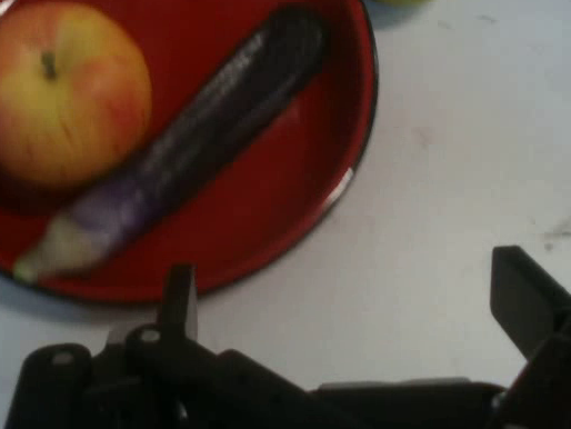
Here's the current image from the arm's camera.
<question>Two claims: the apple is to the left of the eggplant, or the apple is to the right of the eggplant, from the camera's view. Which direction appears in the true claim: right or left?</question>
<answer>Left</answer>
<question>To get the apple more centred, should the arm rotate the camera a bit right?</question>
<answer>No</answer>
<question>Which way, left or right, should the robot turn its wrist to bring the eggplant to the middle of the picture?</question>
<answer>Left</answer>
